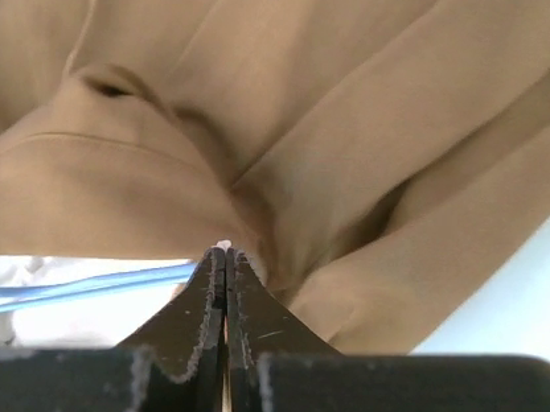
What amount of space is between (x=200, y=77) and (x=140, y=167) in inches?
3.09

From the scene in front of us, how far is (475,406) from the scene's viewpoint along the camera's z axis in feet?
0.110

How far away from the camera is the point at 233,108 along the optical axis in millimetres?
226

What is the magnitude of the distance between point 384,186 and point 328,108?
39 millimetres

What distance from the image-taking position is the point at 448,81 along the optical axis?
0.644ft

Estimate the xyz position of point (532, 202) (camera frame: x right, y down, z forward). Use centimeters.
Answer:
(9.0, -0.1, 19.0)

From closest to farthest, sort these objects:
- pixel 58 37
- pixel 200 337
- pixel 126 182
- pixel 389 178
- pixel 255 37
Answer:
1. pixel 200 337
2. pixel 126 182
3. pixel 389 178
4. pixel 255 37
5. pixel 58 37

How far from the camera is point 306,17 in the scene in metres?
0.216

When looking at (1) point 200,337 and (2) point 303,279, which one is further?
(2) point 303,279

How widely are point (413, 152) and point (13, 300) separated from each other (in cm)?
18.8

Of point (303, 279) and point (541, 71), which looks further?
point (303, 279)

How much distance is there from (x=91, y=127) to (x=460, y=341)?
17.3 centimetres

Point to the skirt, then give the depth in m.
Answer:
(331, 75), 0.215 m

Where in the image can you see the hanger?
(1,293)

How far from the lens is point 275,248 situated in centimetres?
22.1

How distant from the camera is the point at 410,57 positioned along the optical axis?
199 millimetres

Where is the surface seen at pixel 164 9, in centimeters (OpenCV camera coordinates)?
(-5.6, -9.9, 25.6)

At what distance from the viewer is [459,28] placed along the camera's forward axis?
0.615 feet

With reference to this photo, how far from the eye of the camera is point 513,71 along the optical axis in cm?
18.7
